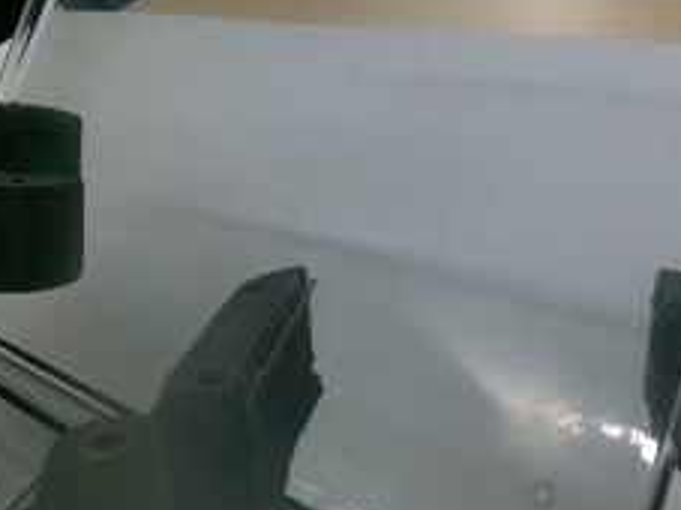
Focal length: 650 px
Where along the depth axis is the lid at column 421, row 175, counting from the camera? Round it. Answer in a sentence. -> The lid at column 421, row 175 is at a depth of 23 centimetres.
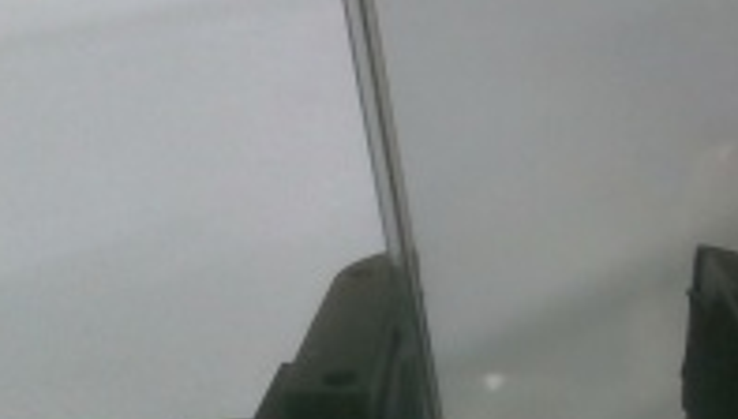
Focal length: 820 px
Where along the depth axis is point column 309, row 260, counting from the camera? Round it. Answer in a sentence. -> Point column 309, row 260 is at a depth of 20 centimetres.
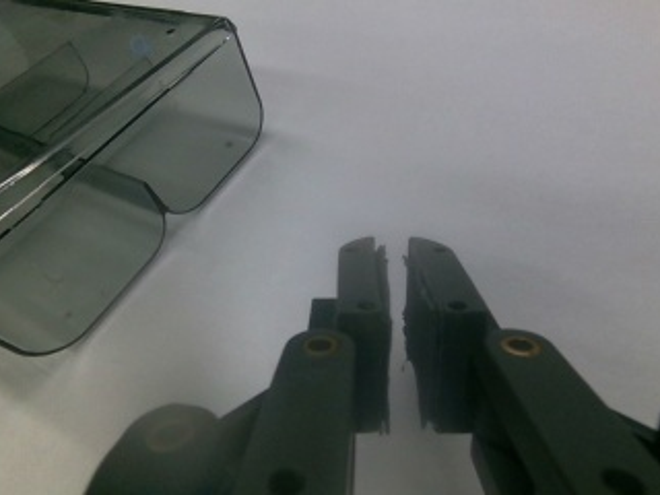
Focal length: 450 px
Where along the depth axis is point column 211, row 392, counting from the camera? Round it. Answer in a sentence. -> Point column 211, row 392 is at a depth of 11 centimetres.
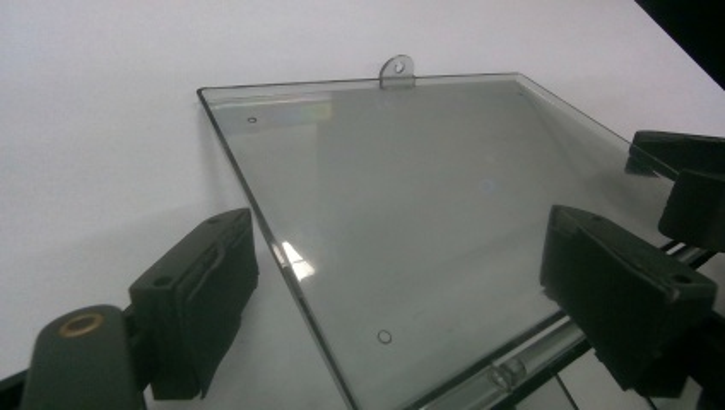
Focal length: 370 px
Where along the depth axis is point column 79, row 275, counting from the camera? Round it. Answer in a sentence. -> Point column 79, row 275 is at a depth of 10 centimetres.
